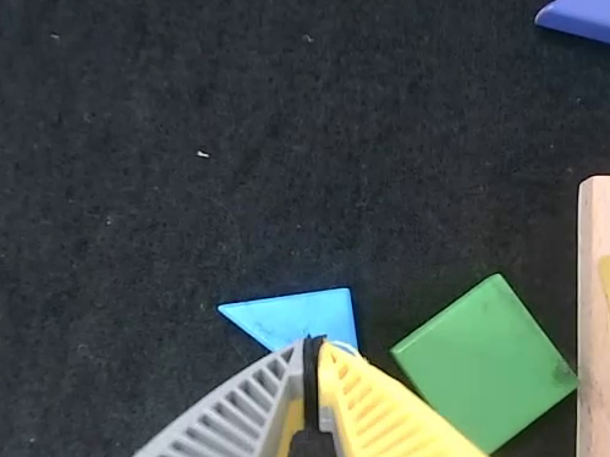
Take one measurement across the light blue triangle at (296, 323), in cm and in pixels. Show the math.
Physical size ~ 2.8 cm
Edges: (245, 331), (353, 316)
Apparent size = sqrt((353 - 245)**2 + (331 - 316)**2) = 109 px
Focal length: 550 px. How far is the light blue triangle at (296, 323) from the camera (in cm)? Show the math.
Distance = focal length * physical size / apparent size = 550 * 2.8 / 109 = 14.1 cm
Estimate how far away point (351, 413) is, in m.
0.101
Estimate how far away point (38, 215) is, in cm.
15.0
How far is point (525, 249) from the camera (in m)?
0.152
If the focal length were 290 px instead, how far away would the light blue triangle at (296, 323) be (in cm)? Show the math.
Distance = focal length * physical size / apparent size = 290 * 2.8 / 109 = 7.4 cm
